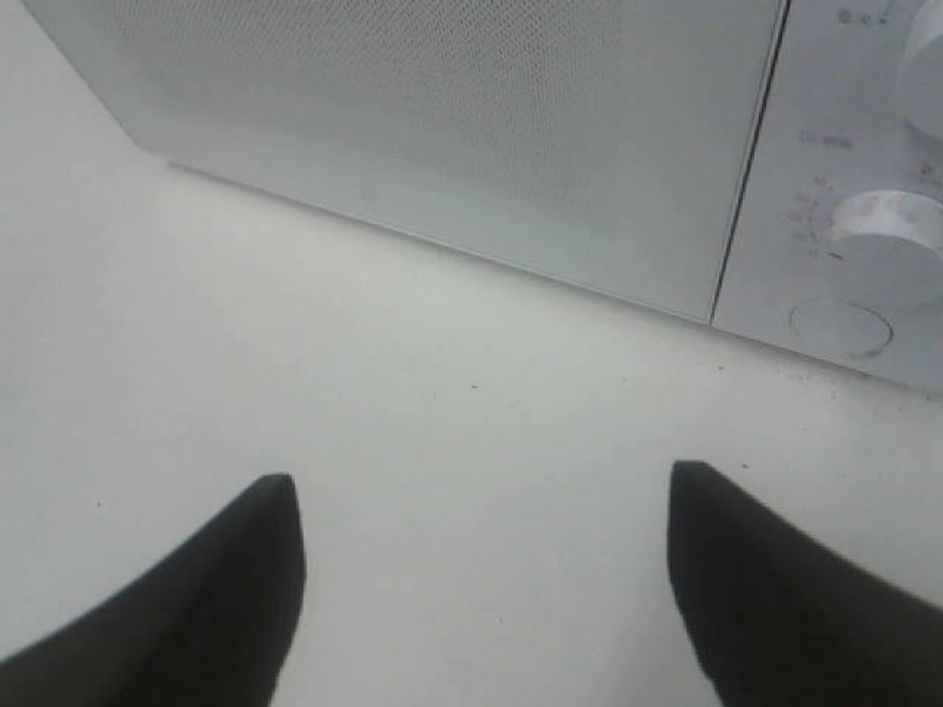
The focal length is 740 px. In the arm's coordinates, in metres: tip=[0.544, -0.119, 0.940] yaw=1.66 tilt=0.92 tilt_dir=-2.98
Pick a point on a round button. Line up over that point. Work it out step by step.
Round button: pixel (839, 324)
Where the gripper would land: (511, 671)
Offset right in the image ~ 0.129 m
Offset up in the image ~ 0.109 m
Image right, in the arm's axes = (cos(yaw), sin(yaw)) = (cos(1.66), sin(1.66)) = (-0.089, 0.996)
Image up, in the arm's axes = (-sin(yaw), cos(yaw)) = (-0.996, -0.089)
Move = offset right * image right + offset up * image up = 0.129 * (-0.089, 0.996) + 0.109 * (-0.996, -0.089) = (-0.120, 0.119) m
Target = tip + move = (0.544, -0.119) + (-0.120, 0.119) = (0.424, 0.000) m
Distance to move = sqrt((-0.120)**2 + 0.119**2) = 0.169 m
Lined up to begin with (within 0.02 m)? 0.169 >= 0.02, so no
